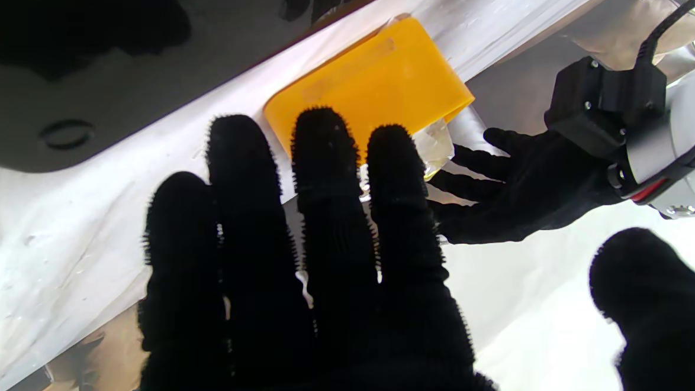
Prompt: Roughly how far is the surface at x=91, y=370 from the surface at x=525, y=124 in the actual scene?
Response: 0.834 meters

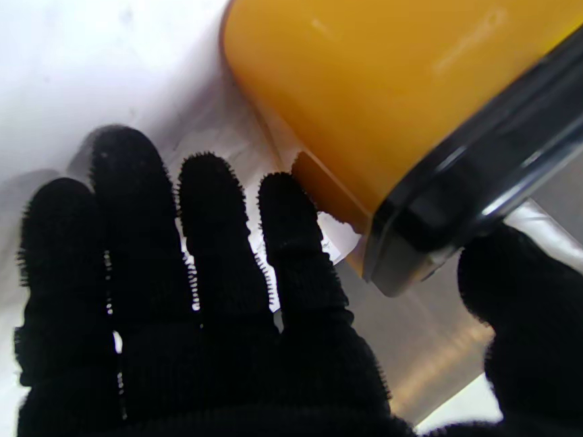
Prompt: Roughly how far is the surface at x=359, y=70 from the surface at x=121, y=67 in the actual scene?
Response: 0.054 meters

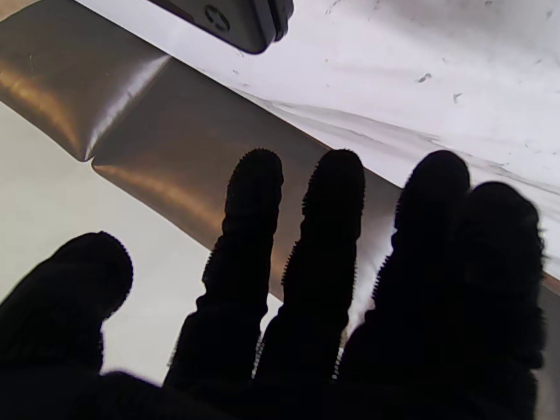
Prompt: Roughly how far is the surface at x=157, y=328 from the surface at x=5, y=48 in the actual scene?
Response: 0.434 meters

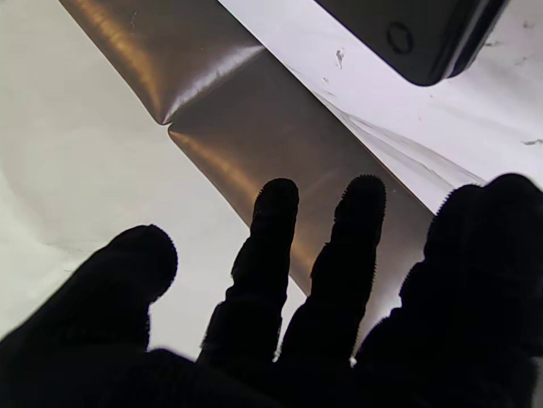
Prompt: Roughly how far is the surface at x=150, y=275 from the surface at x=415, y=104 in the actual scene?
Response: 0.257 meters

